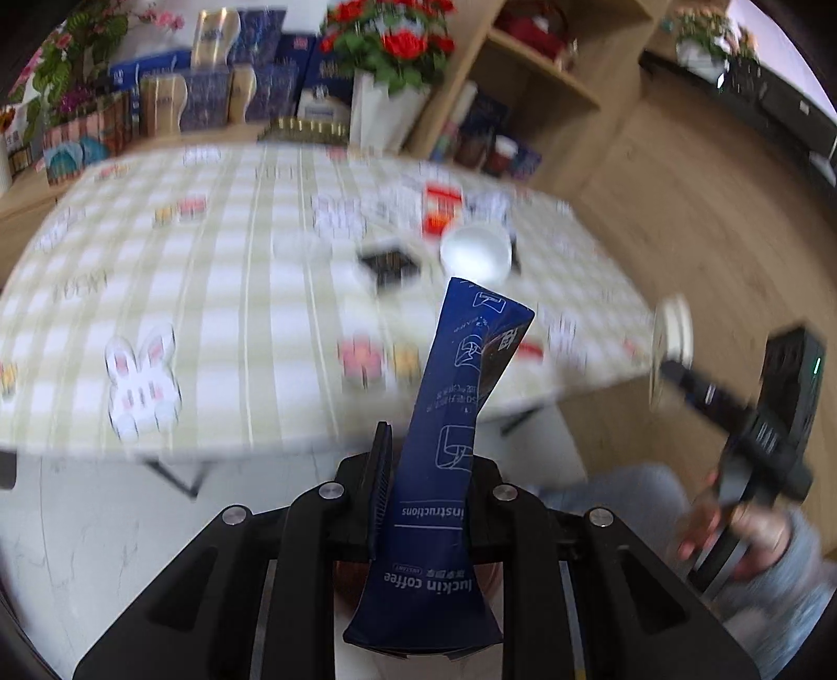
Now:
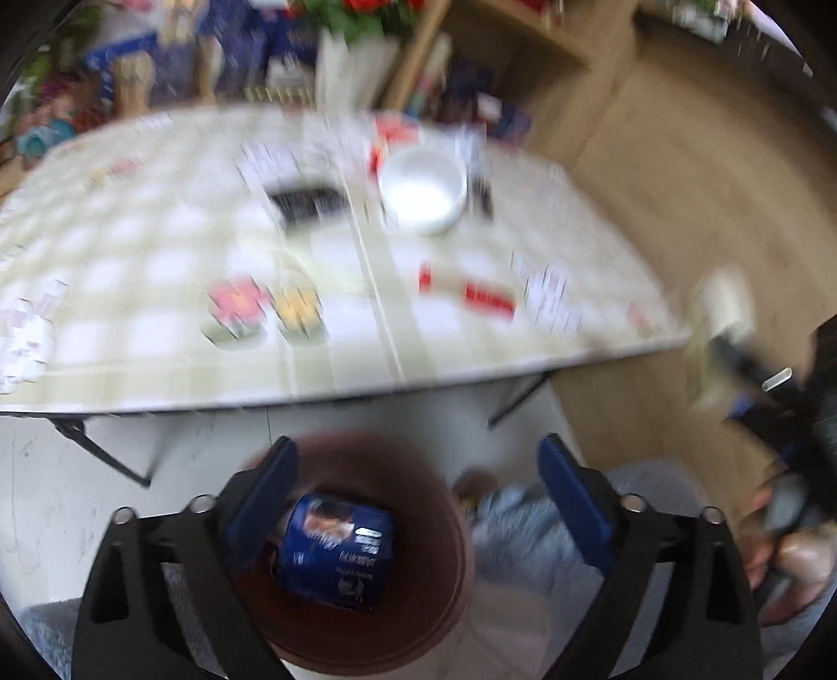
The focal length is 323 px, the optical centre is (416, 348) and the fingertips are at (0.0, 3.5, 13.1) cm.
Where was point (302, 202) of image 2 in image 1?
[390, 269]
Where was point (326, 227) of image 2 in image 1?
[405, 289]
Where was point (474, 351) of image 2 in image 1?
[518, 387]
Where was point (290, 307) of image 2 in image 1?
[402, 360]
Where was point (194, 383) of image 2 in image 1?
[341, 423]
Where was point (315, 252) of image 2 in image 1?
[404, 312]
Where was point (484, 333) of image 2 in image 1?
[523, 373]
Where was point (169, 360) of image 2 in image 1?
[315, 406]
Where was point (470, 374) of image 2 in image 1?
[517, 405]
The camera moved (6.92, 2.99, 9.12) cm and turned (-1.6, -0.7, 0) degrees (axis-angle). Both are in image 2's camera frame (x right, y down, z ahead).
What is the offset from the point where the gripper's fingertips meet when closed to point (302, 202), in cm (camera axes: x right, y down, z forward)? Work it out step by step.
Same point in image 1: (390, 269)
Lens distortion: too large to triangulate
Estimated depth ≈ 23.6 cm
Right of the camera ≈ -9.5 cm
Down from the camera ≈ -12.1 cm
Offset = (right, down, depth) - fingertips = (-9.5, -12.1, 23.6) - (0.0, 3.5, 13.1) = (-9.5, -15.6, 10.5) cm
Would closing now pinch that exact spot? no
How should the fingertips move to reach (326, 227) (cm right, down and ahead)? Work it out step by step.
Same point in image 1: (405, 289)
Lens distortion: too large to triangulate
Estimated depth ≈ 25.3 cm
Right of the camera ≈ -7.7 cm
Down from the camera ≈ -10.2 cm
Offset = (right, down, depth) - fingertips = (-7.7, -10.2, 25.3) - (0.0, 3.5, 13.1) = (-7.7, -13.7, 12.2) cm
Would closing now pinch that exact spot? no
